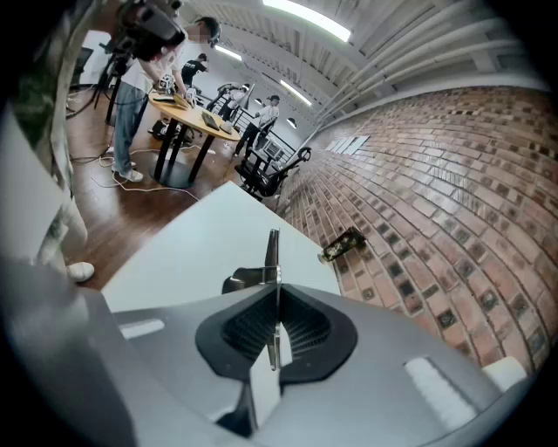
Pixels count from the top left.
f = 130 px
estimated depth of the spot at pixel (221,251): 0.267 m
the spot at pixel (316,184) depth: 1.392 m
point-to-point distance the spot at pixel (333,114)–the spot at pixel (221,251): 4.528 m
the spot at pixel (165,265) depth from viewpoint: 0.169 m
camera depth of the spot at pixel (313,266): 0.470 m
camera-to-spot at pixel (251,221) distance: 0.415 m
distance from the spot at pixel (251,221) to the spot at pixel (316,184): 1.169 m
